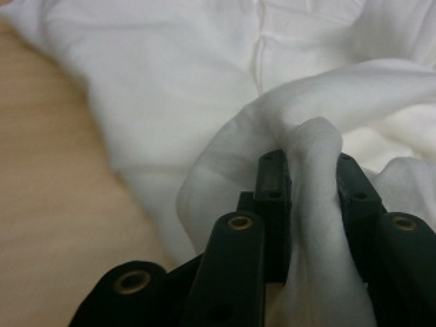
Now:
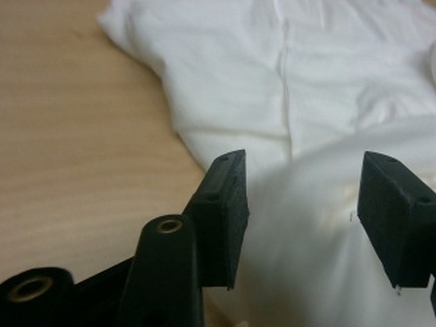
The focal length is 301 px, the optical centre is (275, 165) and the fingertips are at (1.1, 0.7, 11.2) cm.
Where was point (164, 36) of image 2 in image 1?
[89, 36]
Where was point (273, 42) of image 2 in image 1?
[246, 30]
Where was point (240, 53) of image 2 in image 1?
[201, 52]
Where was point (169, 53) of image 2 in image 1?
[96, 62]
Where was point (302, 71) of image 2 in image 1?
[284, 71]
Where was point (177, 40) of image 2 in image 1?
[110, 42]
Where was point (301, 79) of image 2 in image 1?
[282, 82]
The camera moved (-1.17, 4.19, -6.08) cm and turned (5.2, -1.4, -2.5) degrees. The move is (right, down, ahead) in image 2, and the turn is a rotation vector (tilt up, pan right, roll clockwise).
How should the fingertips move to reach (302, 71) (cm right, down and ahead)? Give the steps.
Match in image 1: (284, 71)
Lens distortion: small
With the camera's turn undone = (284, 71) rotated by (-5.2, 1.4, 2.5) degrees = (294, 101)
Shift in y = 101 - 71 = 30 px
Pixels from centre = 101 - 165 = -64 px
Depth = (focal length * move down - pixels from centre * move ahead) / shift = (301 * 4.19 - (-64) * (-6.08)) / 30 = (1261.19 - 389.12) / 30 = 872.07 / 30 = 29.1 cm
Right of the camera = (x - centre x) * depth / focal length = (302 - 275) * 29.1 / 301 = 2.6 cm
Down from the camera = (y - centre y) * depth / focal length = (71 - 165) * 29.1 / 301 = -9.1 cm
Offset = (right, down, depth) - fingertips = (2.6, -9.1, 29.1) - (1.1, 0.7, 11.2) = (1.5, -9.8, 17.9) cm
Between the fingers? no
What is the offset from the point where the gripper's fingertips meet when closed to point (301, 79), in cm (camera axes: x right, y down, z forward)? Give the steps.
Match in image 1: (282, 82)
Lens distortion: small
With the camera's turn undone = (282, 82) rotated by (-5.2, 1.4, 2.5) degrees = (292, 111)
Shift in y = 111 - 79 = 32 px
Pixels from centre = 111 - 165 = -54 px
Depth = (focal length * move down - pixels from centre * move ahead) / shift = (301 * 4.19 - (-54) * (-6.08)) / 32 = (1261.19 - 328.32) / 32 = 932.87 / 32 = 29.2 cm
Right of the camera = (x - centre x) * depth / focal length = (301 - 275) * 29.2 / 301 = 2.5 cm
Down from the camera = (y - centre y) * depth / focal length = (79 - 165) * 29.2 / 301 = -8.3 cm
Offset = (right, down, depth) - fingertips = (2.5, -8.3, 29.2) - (1.1, 0.7, 11.2) = (1.4, -9.0, 18.0) cm
Between the fingers? no
